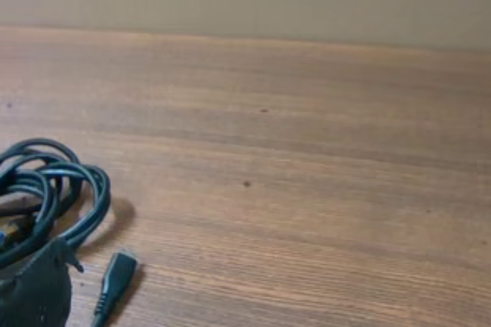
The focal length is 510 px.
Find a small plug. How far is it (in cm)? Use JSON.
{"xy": [120, 272], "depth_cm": 31.1}
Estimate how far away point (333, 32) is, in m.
0.632
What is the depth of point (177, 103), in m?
0.511
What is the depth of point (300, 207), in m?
0.371
